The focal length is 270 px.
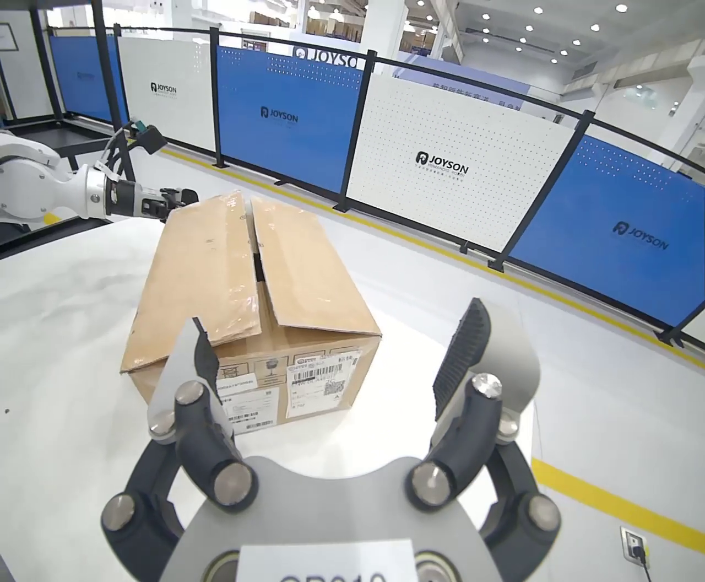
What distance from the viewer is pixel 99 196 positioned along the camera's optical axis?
377mm

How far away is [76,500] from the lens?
0.820 feet

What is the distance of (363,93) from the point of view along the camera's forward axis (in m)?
1.952

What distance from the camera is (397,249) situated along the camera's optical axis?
2.058 meters

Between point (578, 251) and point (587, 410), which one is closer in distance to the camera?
point (587, 410)

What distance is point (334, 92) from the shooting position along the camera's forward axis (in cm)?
199.4

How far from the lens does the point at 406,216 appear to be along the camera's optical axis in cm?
238.1

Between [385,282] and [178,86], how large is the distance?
8.797 feet

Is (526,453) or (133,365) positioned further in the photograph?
(526,453)

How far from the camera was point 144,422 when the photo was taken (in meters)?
0.326

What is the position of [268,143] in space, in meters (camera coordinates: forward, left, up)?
(2.405, 0.678, 1.325)

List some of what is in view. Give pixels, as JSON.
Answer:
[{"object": "box", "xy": [253, 286]}]

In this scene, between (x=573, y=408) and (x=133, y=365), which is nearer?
(x=133, y=365)

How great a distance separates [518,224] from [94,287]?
247.9 cm

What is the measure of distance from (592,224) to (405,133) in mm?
1532

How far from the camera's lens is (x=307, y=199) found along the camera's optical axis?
2.417 metres

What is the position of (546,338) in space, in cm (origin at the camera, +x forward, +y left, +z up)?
(156.5, -126.0, -31.4)

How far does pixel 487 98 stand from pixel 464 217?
33.87 inches
